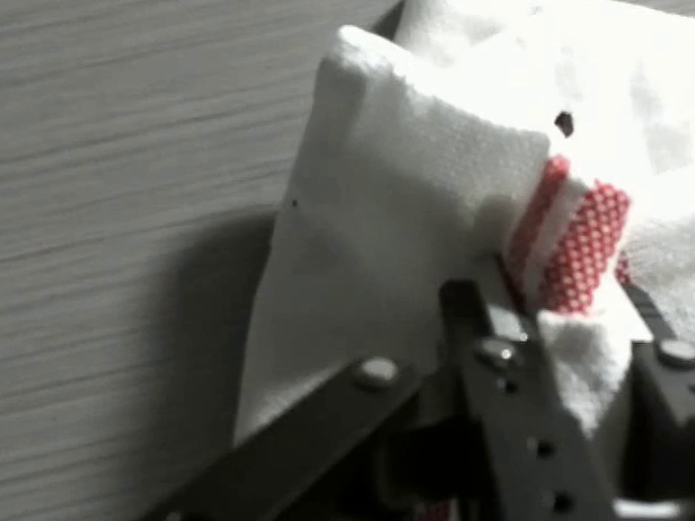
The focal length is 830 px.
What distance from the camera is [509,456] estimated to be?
0.318 feet

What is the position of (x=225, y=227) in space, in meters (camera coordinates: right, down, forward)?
(-0.030, -0.008, 0.205)

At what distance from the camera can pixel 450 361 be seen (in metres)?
0.13

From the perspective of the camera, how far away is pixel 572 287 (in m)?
0.14

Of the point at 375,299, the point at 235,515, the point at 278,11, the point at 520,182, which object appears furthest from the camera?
the point at 278,11

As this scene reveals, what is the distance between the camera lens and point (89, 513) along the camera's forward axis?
214mm

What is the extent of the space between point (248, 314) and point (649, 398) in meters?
0.11

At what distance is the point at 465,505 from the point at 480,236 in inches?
2.15

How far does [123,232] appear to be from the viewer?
8.11 inches

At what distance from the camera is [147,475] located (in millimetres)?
213

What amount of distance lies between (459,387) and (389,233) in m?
0.06

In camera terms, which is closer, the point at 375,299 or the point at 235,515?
the point at 235,515

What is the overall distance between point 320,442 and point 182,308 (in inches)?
4.34

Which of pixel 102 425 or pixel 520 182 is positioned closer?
pixel 520 182

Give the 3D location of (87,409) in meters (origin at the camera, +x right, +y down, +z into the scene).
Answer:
(-0.065, 0.037, 0.211)

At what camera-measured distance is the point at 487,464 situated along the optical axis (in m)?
0.10

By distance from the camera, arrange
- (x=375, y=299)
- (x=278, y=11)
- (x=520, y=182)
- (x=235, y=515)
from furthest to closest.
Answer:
1. (x=278, y=11)
2. (x=375, y=299)
3. (x=520, y=182)
4. (x=235, y=515)

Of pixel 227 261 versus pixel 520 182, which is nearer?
pixel 520 182

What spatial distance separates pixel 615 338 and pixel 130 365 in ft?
0.41

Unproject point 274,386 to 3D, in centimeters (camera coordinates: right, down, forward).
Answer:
(-1.7, 2.9, 19.2)

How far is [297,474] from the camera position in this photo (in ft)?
0.32

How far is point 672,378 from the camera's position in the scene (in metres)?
0.12

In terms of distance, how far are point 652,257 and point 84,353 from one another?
0.14 meters
